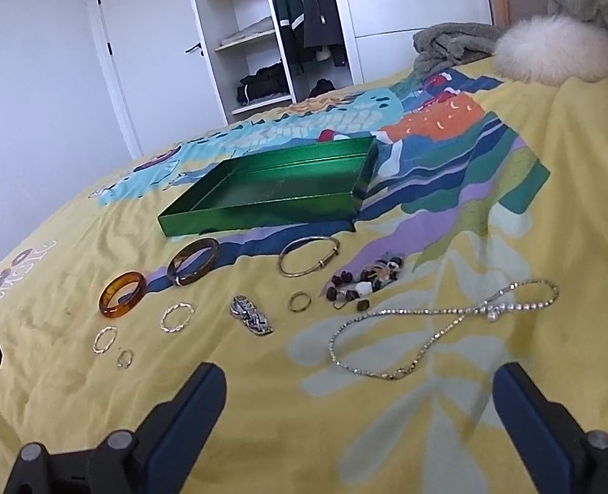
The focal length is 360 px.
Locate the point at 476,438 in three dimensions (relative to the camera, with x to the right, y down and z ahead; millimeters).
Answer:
(91, 105, 158)

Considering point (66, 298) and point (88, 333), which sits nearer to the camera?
point (88, 333)

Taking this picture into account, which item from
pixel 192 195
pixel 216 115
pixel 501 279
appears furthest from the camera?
pixel 216 115

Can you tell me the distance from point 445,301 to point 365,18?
65.04 inches

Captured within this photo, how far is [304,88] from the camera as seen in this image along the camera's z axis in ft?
6.096

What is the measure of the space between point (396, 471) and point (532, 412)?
0.124 m

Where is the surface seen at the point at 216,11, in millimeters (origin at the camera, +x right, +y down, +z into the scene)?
(-560, -1353, 1707)

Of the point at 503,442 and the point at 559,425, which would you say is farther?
the point at 503,442

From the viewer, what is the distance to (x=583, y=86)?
297 millimetres

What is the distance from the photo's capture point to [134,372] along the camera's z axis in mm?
301

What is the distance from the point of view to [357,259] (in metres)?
0.340

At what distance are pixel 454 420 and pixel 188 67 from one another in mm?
2633

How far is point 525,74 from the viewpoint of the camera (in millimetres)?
423

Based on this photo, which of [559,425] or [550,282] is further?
[550,282]

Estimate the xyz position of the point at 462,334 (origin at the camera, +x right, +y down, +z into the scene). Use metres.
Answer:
(0.106, 0.060, 0.219)

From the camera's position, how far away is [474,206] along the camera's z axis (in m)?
0.324

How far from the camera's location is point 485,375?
18.5 centimetres

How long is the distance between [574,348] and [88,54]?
3.133m

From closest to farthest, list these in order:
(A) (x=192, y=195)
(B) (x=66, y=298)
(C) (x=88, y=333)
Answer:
(C) (x=88, y=333) < (B) (x=66, y=298) < (A) (x=192, y=195)

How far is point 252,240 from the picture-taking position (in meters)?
0.436

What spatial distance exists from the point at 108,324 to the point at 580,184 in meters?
0.500

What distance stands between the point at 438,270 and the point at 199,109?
250.1 centimetres

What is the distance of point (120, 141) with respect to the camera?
254.1cm
